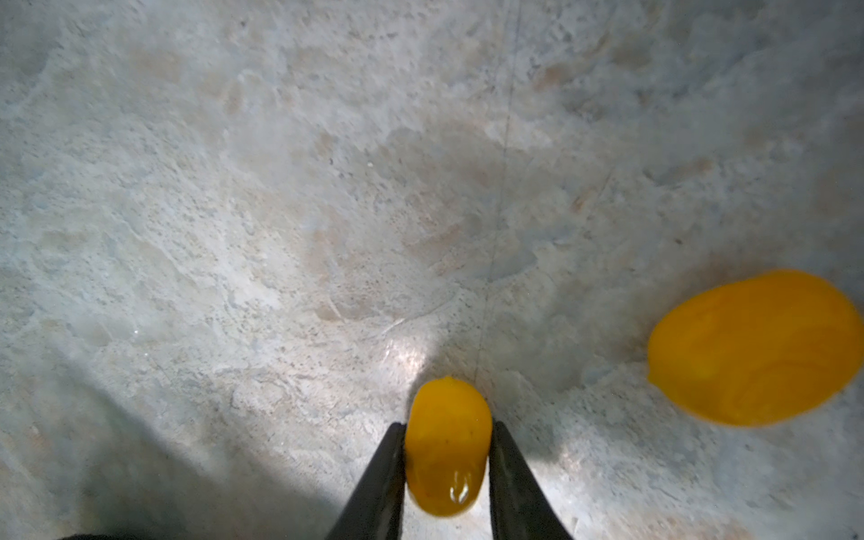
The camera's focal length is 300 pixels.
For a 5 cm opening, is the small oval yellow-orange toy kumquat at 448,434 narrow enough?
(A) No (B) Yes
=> (B)
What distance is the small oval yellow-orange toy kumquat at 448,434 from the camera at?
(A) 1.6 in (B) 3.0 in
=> (B)
